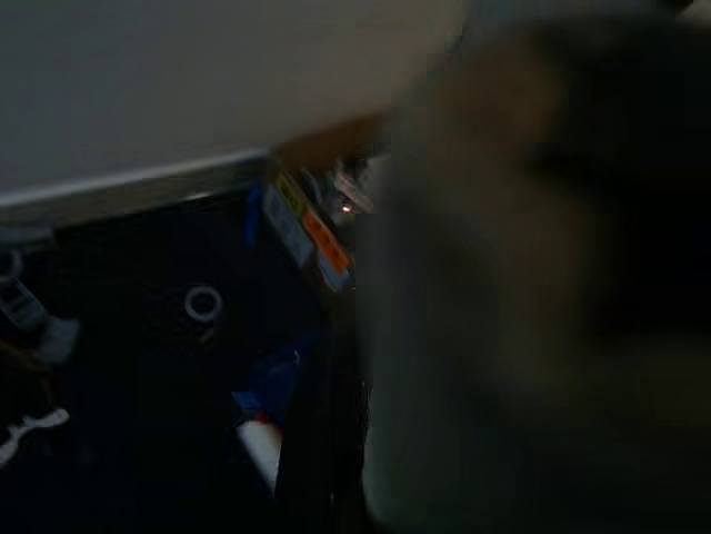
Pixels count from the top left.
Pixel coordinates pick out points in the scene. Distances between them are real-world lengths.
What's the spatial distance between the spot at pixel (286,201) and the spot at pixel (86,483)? 467 millimeters
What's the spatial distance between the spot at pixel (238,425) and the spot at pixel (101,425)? 179 millimeters
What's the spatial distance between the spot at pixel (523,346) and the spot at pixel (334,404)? 31 millimeters
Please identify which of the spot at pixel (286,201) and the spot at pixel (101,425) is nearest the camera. The spot at pixel (101,425)
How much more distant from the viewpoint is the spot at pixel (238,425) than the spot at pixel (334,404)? 592 millimeters
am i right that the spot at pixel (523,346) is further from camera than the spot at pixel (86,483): Nope
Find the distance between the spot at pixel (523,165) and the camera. 75 millimeters
